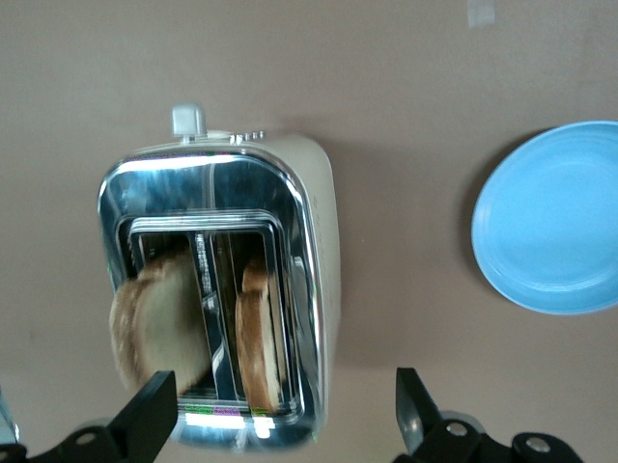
**Question:** Operator check: the toaster left or right of TCP?
**Answer:** Pretty sure it's left.

**Question:** Work out how much the end effector should move sideways and vertically to point at the blue plate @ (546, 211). [m]
**Answer:** Move 0.252 m to the right and 0.067 m up to align with the blue plate.

**Question:** What is the projected distance from the fingertips to the blue plate along the approach direction? [m]
**Answer:** Roughly 0.227 m ahead of the tips.

**Question:** How far must the end effector move forward until its tips are level with the toaster? [m]
**Answer:** 0.080 m forward.

